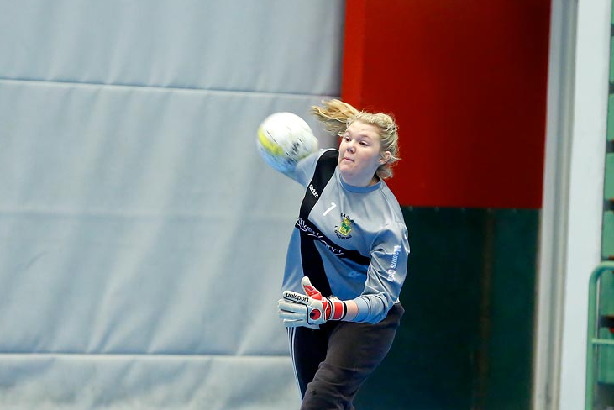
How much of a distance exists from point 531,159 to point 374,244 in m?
10.2

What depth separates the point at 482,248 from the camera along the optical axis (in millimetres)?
23718

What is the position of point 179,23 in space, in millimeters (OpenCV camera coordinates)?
(-874, -1245, 22694)

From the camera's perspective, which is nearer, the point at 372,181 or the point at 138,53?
the point at 372,181

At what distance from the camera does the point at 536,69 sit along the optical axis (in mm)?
23815

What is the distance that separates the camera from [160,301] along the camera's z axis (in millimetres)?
22808

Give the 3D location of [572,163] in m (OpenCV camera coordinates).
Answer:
(1.73, -0.27, 21.53)

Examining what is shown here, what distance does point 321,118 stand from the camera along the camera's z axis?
14.9m

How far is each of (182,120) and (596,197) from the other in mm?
3142

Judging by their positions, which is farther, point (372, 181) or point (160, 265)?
point (160, 265)

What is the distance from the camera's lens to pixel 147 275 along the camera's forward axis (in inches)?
895

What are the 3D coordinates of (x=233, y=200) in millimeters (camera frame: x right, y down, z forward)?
(-510, -32, 23119)

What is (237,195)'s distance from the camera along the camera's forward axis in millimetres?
23119

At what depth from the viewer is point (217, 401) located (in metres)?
23.0

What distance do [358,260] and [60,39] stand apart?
8.39 metres

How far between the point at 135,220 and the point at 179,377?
1136 millimetres

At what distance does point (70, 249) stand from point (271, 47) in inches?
82.1

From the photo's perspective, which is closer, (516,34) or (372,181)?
(372,181)

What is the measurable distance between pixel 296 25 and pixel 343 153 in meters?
9.31

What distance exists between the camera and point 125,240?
22.6 m

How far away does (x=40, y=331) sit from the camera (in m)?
22.2
